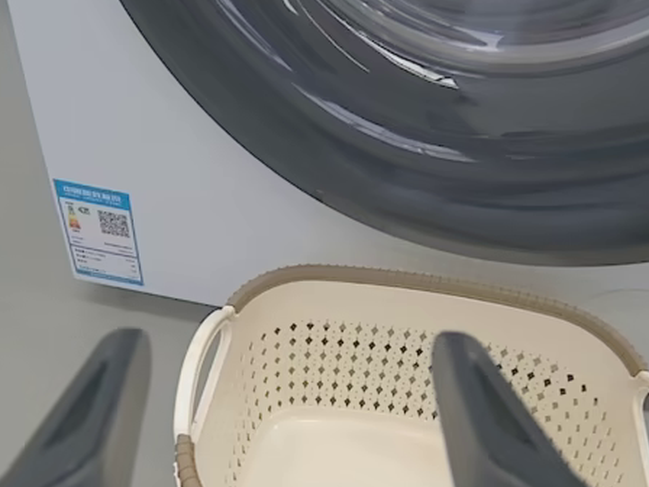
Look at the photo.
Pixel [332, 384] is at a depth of 57.1 cm.
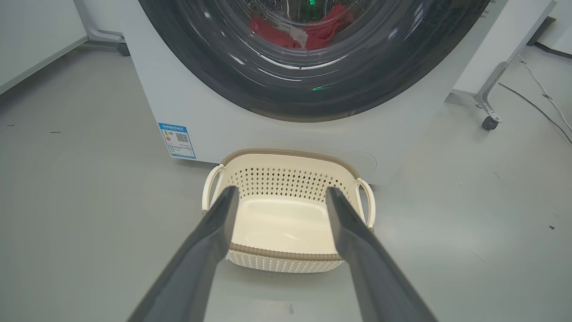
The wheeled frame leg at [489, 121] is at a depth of 91.0 cm.
